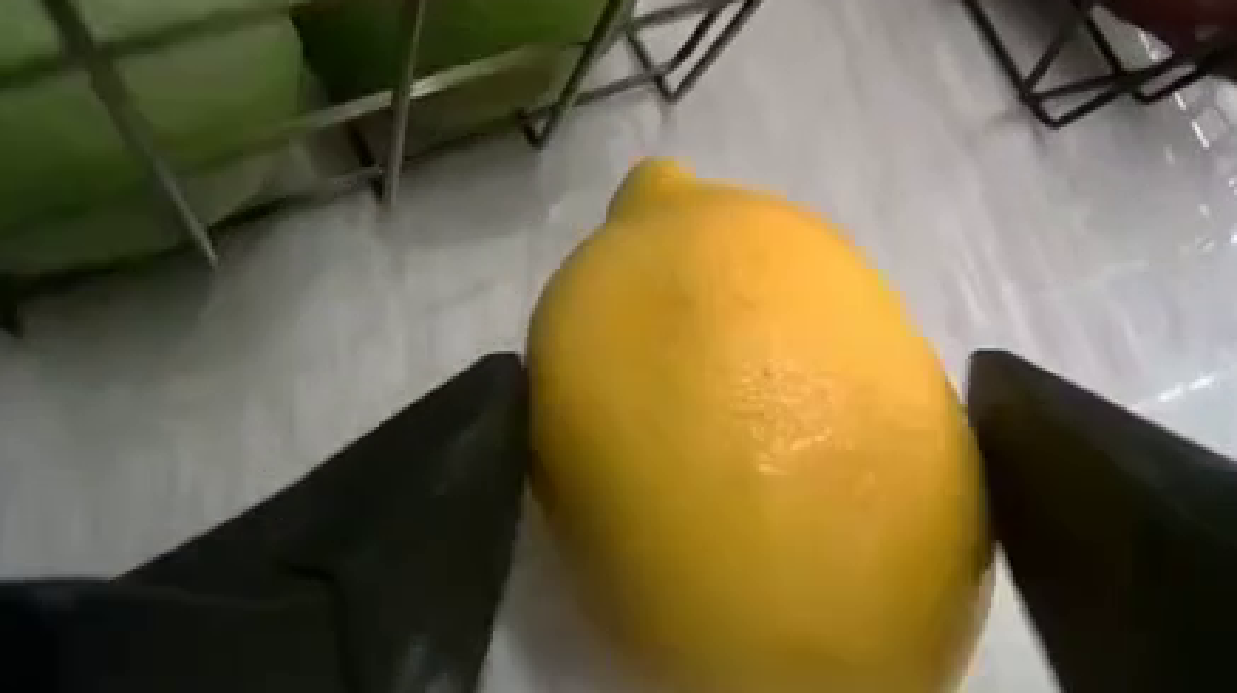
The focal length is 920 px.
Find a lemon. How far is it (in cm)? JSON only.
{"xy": [757, 468], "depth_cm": 9.0}
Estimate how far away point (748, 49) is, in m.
0.173
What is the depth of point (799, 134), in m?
0.167
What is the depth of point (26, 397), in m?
0.119
